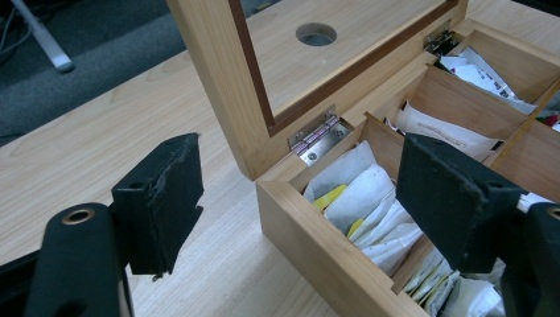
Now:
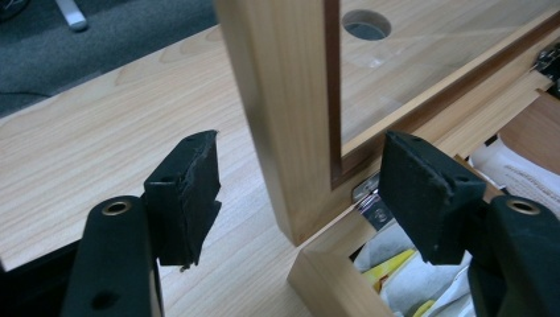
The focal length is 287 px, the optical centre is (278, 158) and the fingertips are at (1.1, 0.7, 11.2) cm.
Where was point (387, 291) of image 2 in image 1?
[327, 214]
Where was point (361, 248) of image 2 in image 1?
[306, 187]
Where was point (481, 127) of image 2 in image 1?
[384, 92]
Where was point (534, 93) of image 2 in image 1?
[424, 66]
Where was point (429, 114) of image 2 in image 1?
[339, 84]
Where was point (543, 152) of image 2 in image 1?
[442, 110]
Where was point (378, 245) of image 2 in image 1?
[319, 183]
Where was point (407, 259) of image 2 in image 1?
[342, 191]
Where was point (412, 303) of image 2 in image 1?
[349, 223]
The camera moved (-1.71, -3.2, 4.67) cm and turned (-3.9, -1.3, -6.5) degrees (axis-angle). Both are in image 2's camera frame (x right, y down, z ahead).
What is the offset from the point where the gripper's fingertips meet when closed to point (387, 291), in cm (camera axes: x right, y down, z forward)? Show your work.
Match in image 1: (327, 214)
Lens distortion: small
Without the rotation = (327, 214) rotated by (3.9, 1.3, 6.5) degrees = (328, 200)
Disparity in y = 200 - 291 = -91 px
Pixels from centre = 200 - 158 = 42 px
Depth = (focal length * move down - pixels from centre * move ahead) / disparity = (287 * (-3.2) - 42 * 4.67) / (-91) = (-918.4 - 196.14) / (-91) = -1114.54 / (-91) = 12.2 cm
Right of the camera = (x - centre x) * depth / focal length = (387 - 278) * 12.2 / 287 = 4.6 cm
Down from the camera = (y - centre y) * depth / focal length = (291 - 158) * 12.2 / 287 = 5.7 cm
From the fingertips = (right, down, depth) - fingertips = (4.6, 5.7, 12.2) - (1.1, 0.7, 11.2) = (3.5, 5.0, 1.0) cm
Between the fingers? no
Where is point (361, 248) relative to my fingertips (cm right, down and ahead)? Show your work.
Match in image 1: (306, 187)
Lens distortion: small
Without the rotation = (306, 187) rotated by (3.9, 1.3, 6.5) degrees = (310, 171)
Disparity in y = 171 - 248 = -77 px
Pixels from centre = 171 - 158 = 13 px
Depth = (focal length * move down - pixels from centre * move ahead) / disparity = (287 * (-3.2) - 13 * 4.67) / (-77) = (-918.4 - 60.71) / (-77) = -979.11 / (-77) = 12.7 cm
Right of the camera = (x - centre x) * depth / focal length = (361 - 278) * 12.7 / 287 = 3.7 cm
Down from the camera = (y - centre y) * depth / focal length = (248 - 158) * 12.7 / 287 = 4.0 cm
From the fingertips = (right, down, depth) - fingertips = (3.7, 4.0, 12.7) - (1.1, 0.7, 11.2) = (2.6, 3.3, 1.5) cm
Between the fingers? no
